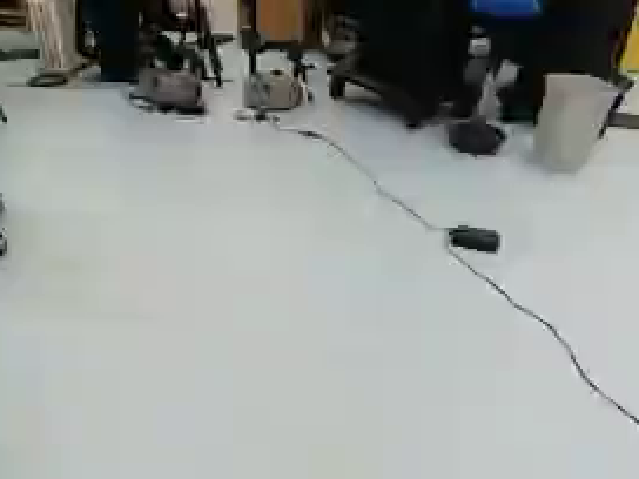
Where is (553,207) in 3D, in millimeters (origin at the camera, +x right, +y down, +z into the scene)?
(1029, -120, 2662)

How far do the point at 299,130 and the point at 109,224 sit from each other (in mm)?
1508

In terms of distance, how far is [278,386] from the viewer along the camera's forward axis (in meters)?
1.479

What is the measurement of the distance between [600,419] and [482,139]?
2062 millimetres

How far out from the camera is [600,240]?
237.4cm

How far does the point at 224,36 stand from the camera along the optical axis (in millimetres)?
5650

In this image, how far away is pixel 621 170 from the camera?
316.3 centimetres

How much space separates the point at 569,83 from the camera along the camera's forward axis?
295.1 cm

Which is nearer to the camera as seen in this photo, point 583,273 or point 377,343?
point 377,343

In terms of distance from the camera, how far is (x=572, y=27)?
131.80 inches

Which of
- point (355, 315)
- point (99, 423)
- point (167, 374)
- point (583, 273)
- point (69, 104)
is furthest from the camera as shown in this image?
point (69, 104)

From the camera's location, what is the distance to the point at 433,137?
3.552 metres

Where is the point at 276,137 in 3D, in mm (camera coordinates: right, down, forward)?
(-256, -542, 3405)

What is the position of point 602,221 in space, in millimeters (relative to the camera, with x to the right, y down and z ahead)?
(1197, -57, 2545)

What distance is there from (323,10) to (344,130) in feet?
7.707

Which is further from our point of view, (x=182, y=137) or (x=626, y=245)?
(x=182, y=137)

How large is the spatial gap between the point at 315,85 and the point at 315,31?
4.053ft

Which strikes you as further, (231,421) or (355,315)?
(355,315)

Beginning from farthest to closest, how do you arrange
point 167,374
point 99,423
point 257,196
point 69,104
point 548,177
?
point 69,104 > point 548,177 > point 257,196 > point 167,374 > point 99,423

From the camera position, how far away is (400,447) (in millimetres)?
1290

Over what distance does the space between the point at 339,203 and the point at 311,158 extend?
56.2 centimetres

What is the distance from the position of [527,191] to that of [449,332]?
1322 mm

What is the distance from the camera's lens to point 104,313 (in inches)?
69.16
